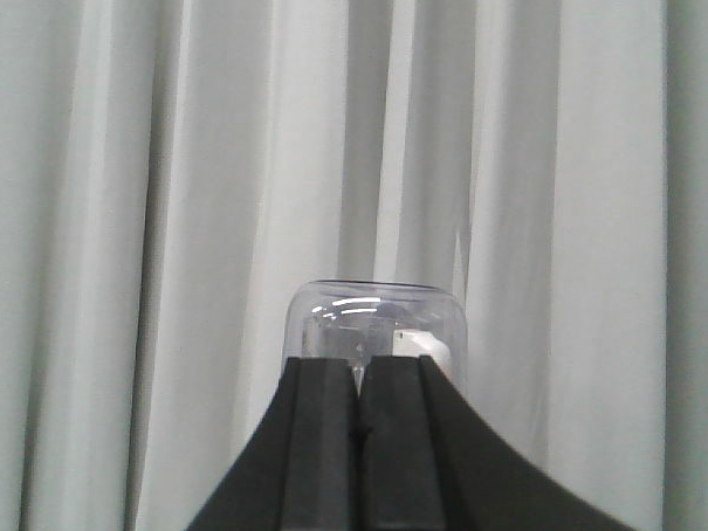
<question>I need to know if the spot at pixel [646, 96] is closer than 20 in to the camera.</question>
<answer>No.</answer>
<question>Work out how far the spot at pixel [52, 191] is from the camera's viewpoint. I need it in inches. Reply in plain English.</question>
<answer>That's 30.0 in.</answer>
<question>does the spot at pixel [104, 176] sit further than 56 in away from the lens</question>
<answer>No.</answer>
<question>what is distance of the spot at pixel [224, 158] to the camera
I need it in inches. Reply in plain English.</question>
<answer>Close to 29.0 in.</answer>
